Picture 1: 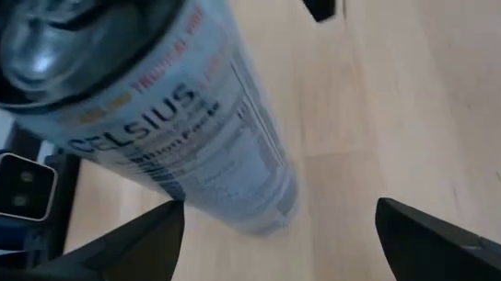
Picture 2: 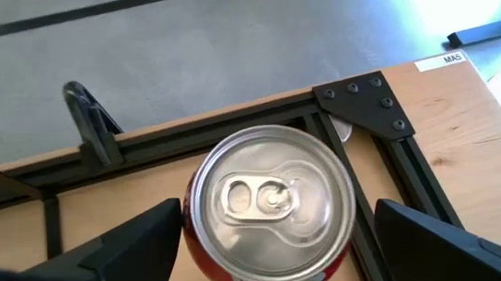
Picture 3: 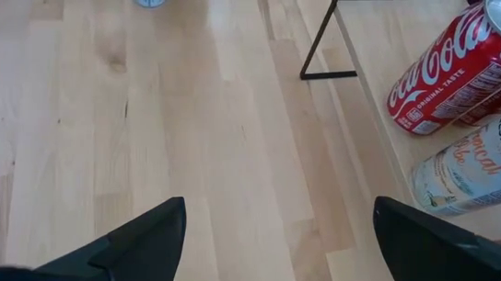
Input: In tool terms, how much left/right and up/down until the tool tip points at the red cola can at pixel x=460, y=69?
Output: 147 mm right; 46 mm up.
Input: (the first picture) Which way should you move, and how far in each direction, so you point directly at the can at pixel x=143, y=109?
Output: 33 mm left; 45 mm up.
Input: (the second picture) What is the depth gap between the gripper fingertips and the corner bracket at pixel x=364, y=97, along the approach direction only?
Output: 137 mm.
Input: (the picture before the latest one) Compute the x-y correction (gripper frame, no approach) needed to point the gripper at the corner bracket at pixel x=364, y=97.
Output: 75 mm right; 25 mm up.
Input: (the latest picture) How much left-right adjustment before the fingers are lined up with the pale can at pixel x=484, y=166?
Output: 152 mm right.
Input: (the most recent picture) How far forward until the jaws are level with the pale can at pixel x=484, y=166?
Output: 100 mm.
